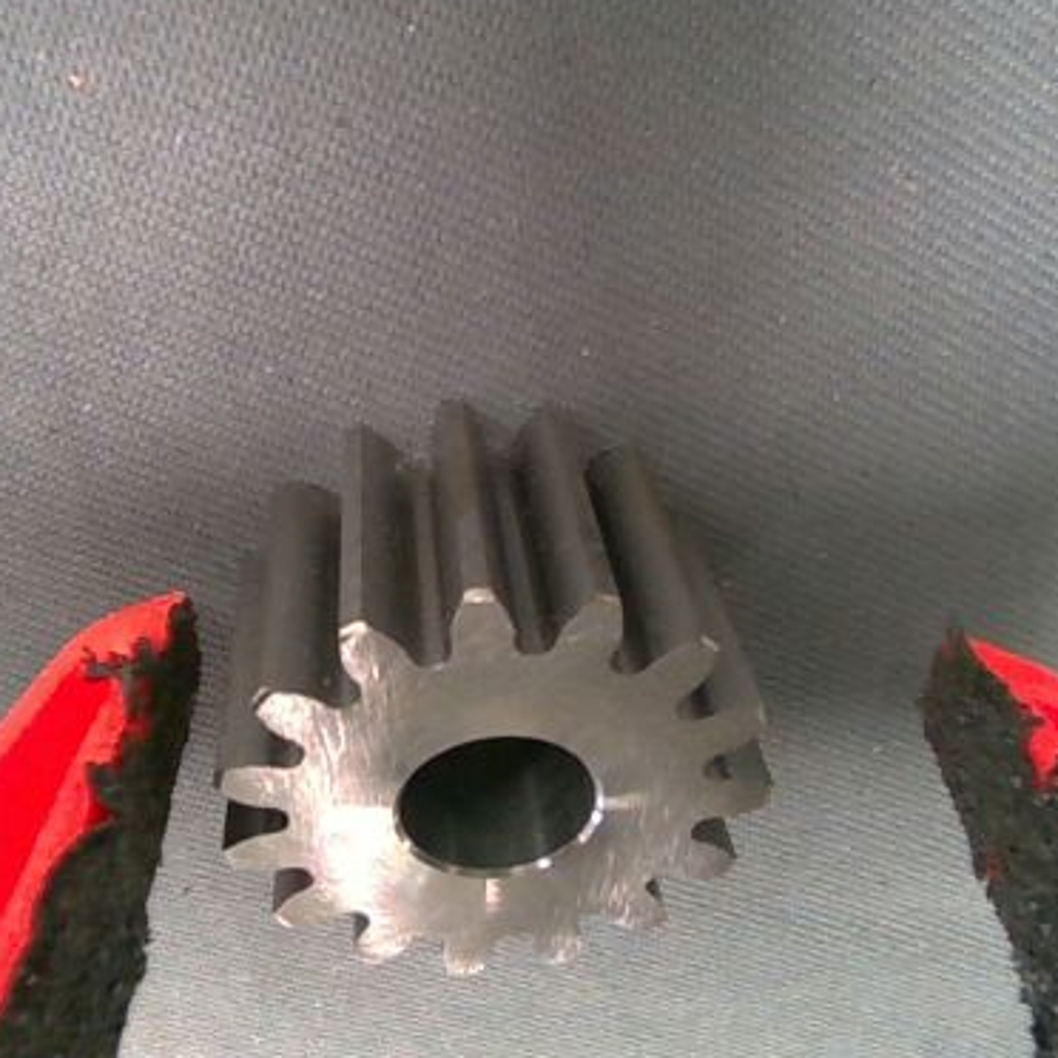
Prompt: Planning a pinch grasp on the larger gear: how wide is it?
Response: 1.5 in

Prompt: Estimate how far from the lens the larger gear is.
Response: 3.1 in

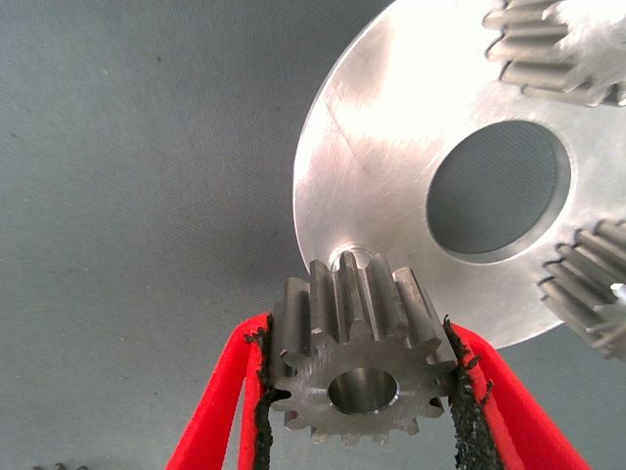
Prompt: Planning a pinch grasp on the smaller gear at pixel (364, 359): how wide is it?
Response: 1.5 in

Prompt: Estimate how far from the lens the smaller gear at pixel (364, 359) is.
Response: 3.0 in

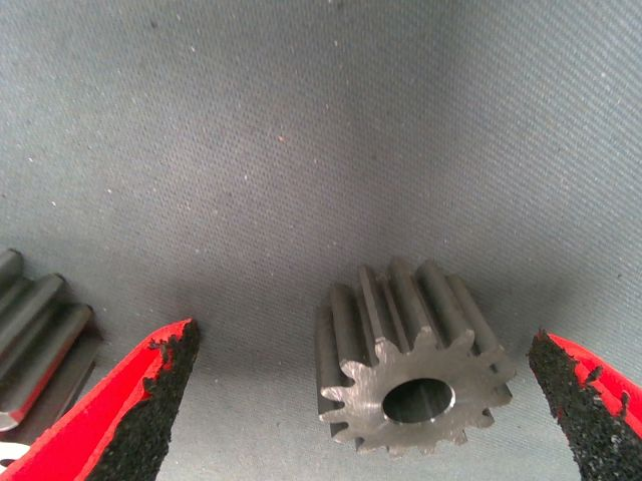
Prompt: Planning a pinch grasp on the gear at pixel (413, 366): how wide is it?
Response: 1.6 in

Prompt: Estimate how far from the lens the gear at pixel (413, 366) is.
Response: 3.0 in

